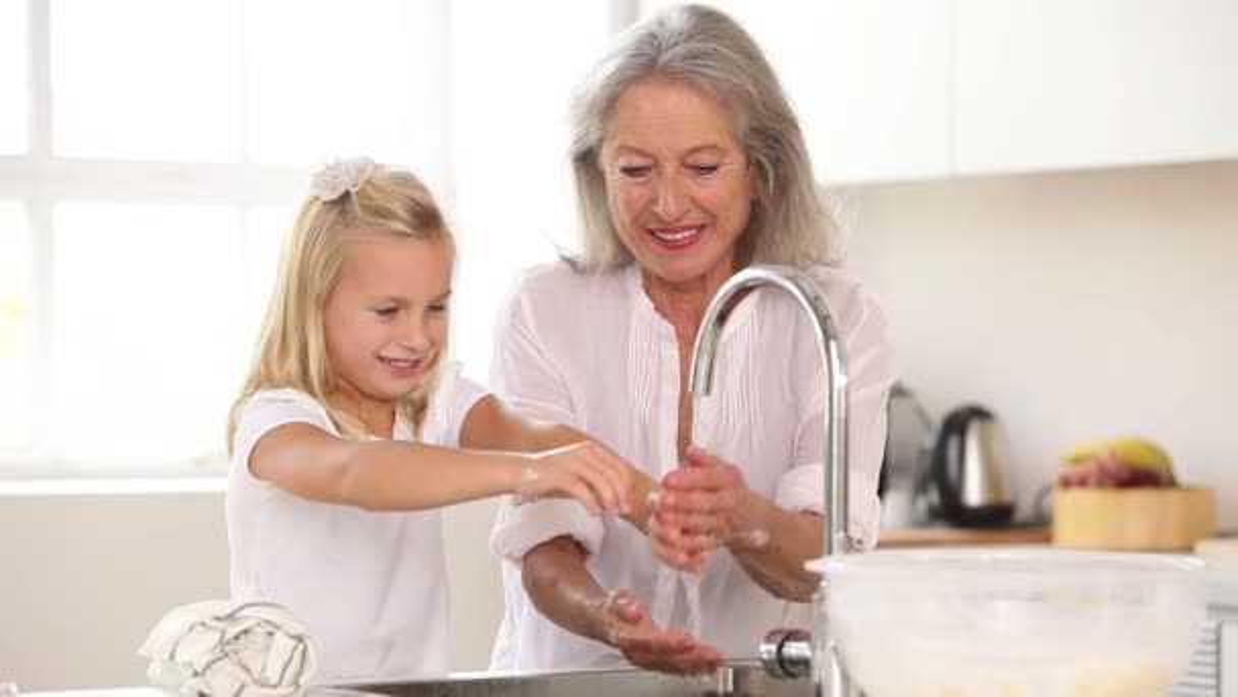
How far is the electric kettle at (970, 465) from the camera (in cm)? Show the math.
Edge pixels: (964, 404), (985, 527)
Real size: about 22.3 cm
Size in the image = sqrt((985 - 964)^2 + (527 - 404)^2) = 125 px
Focal length: about 2130 px
Distance = focal length * real size / size in the image = 2130 * 22.3 / 125 = 380.0 cm
